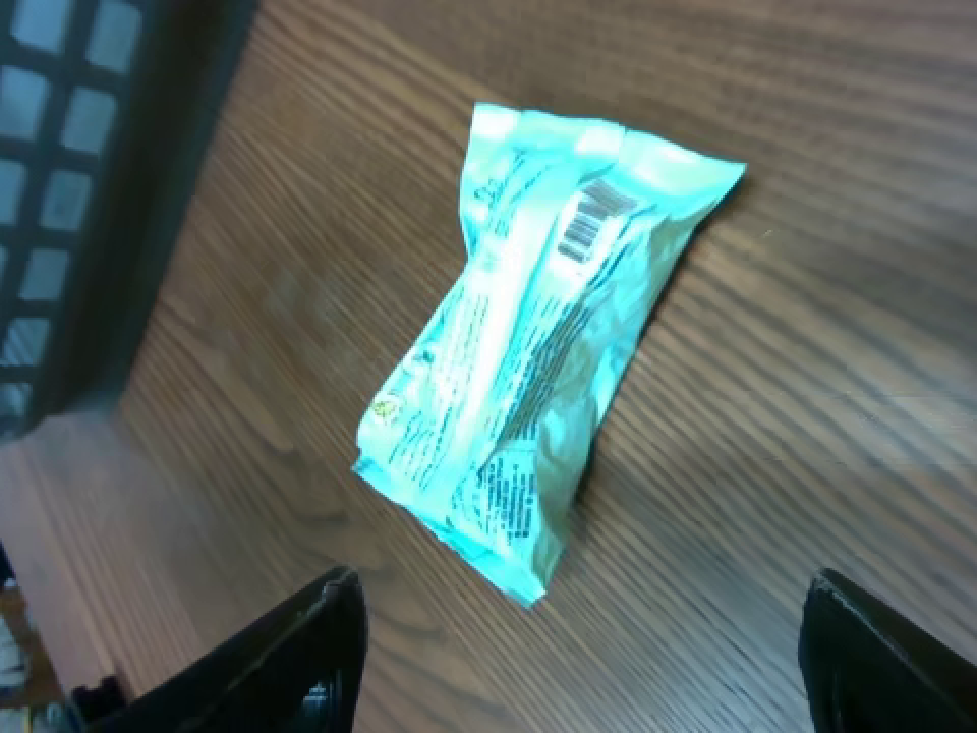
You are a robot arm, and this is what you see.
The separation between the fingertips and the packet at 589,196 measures 4.0 in.
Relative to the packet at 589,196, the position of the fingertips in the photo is lower.
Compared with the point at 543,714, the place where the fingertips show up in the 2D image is higher.
